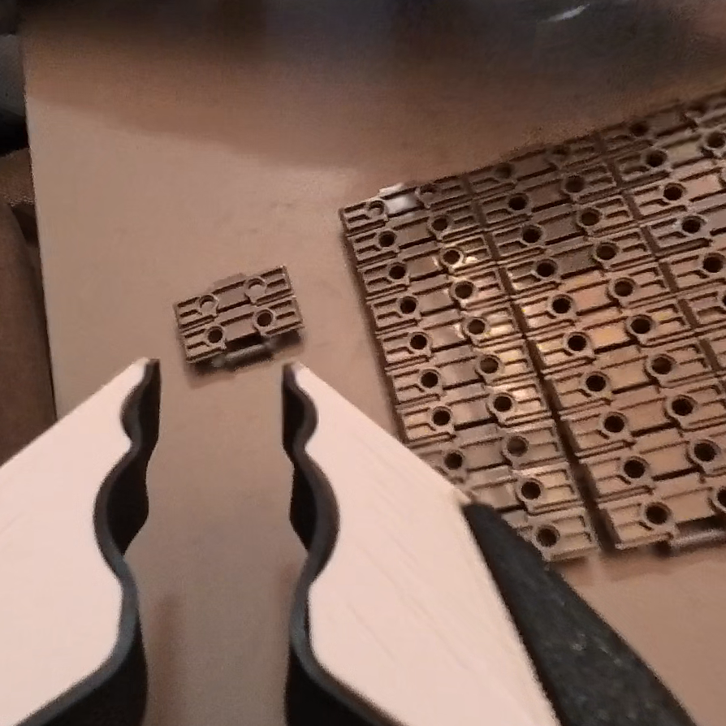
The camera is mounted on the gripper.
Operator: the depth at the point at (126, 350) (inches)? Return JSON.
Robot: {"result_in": 8.2}
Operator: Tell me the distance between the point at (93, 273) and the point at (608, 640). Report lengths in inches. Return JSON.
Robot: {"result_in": 7.9}
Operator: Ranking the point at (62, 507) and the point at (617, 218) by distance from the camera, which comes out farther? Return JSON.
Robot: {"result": "point at (617, 218)"}
